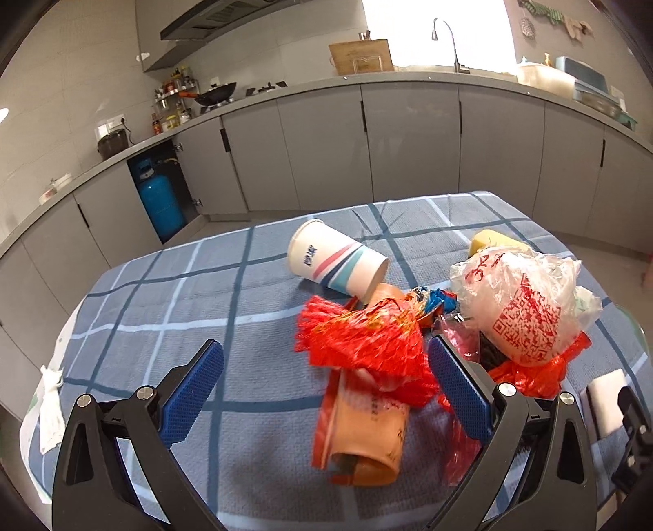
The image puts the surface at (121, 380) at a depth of 8.2 inches.
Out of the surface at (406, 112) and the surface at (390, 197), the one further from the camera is the surface at (390, 197).
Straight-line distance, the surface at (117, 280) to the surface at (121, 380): 11.1 inches.
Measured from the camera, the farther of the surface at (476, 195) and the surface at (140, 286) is the surface at (476, 195).
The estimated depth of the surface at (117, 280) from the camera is 15.4 inches.
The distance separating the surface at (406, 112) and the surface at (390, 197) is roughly 17.1 inches.
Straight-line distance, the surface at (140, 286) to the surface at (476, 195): 25.2 inches.
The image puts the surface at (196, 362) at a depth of 3.5 inches.
